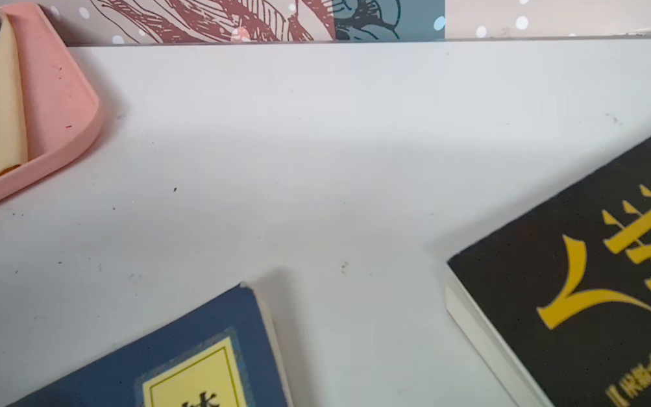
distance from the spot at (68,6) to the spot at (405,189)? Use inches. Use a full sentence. As the crow flies, the spot at (68,6) to the spot at (405,189) is 10 inches.
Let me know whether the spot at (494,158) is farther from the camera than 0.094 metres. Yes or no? yes
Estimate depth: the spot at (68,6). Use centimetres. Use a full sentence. The spot at (68,6) is at a depth of 29 centimetres.
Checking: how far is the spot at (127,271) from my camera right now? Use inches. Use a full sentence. The spot at (127,271) has a depth from the camera of 7 inches.
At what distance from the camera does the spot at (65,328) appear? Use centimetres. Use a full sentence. The camera sees the spot at (65,328) at a depth of 16 centimetres.
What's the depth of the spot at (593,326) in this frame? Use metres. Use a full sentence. The camera is separated from the spot at (593,326) by 0.11 metres.
